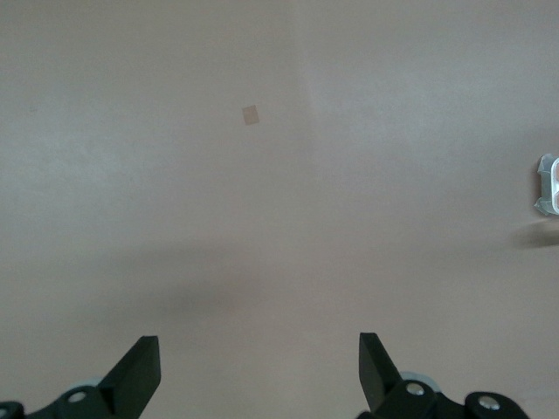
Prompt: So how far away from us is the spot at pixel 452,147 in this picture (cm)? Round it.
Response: The spot at pixel 452,147 sits about 57 centimeters away.

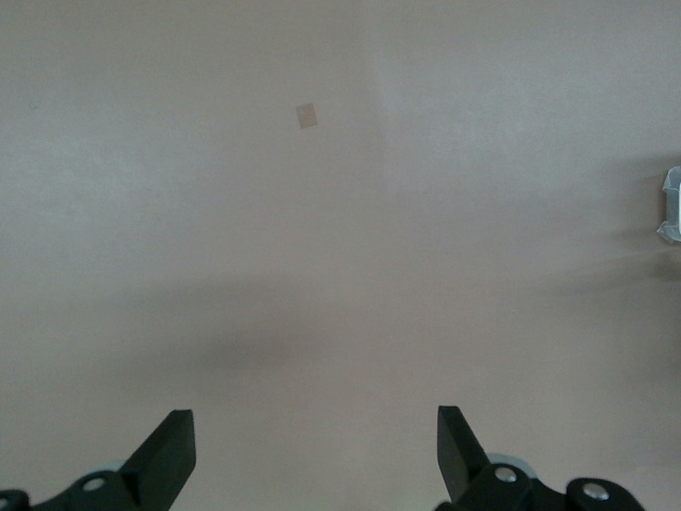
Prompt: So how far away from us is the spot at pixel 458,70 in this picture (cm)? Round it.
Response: The spot at pixel 458,70 sits about 54 centimeters away.

